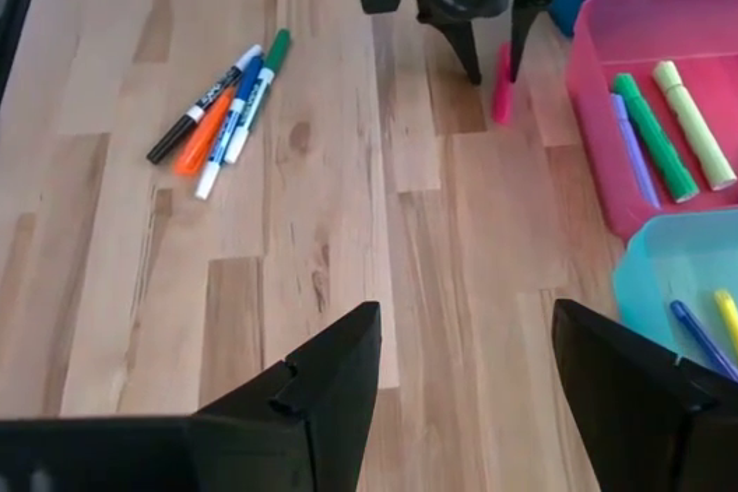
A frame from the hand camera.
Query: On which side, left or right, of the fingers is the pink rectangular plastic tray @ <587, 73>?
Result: Right.
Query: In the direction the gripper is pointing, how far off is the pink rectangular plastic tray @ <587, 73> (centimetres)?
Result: ~26.6 centimetres.
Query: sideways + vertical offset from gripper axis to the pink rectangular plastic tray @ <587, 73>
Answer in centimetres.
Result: Right: 10.7 centimetres; up: 5.3 centimetres.
